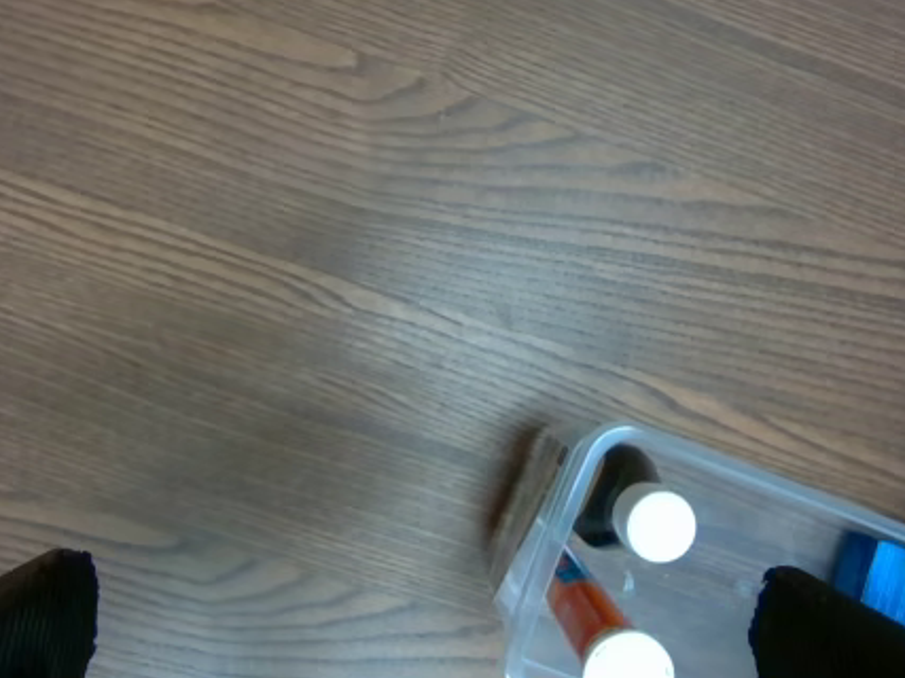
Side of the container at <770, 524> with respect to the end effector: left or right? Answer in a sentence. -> The side of the gripper that the container at <770, 524> is on is the right.
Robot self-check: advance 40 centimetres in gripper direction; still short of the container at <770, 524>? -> No
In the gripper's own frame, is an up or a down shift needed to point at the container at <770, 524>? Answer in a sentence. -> For pointing at the container at <770, 524>, the required vertical shift in the gripper's own frame is down.
